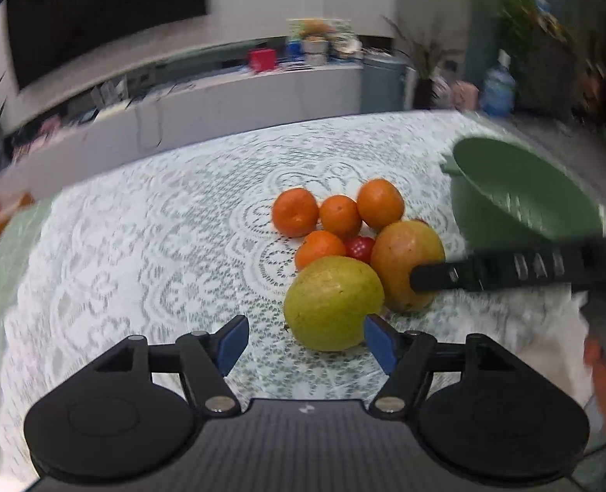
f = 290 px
Now find how far pixel (97, 203) is from pixel (255, 35). In millimeters, please. Roughly is fine. Digits only.

1477

Tell me how far into the scene pixel (255, 35) sits, measured from the camera. In millimeters, please. Roughly is fine. Digits only.

1310

hey which is further back, pixel (227, 345) or pixel (97, 203)

pixel (97, 203)

distance pixel (225, 71) and pixel (147, 360)
In millimeters, please. Roughly is fine. Digits only.

1757

what depth is pixel (147, 360) at
In millimeters, please. Roughly is fine. Digits only.

76

Calculate the distance from pixel (225, 49) to pixel (227, 345). In millimeters, please. Roughly is fine. Digits only.

1765

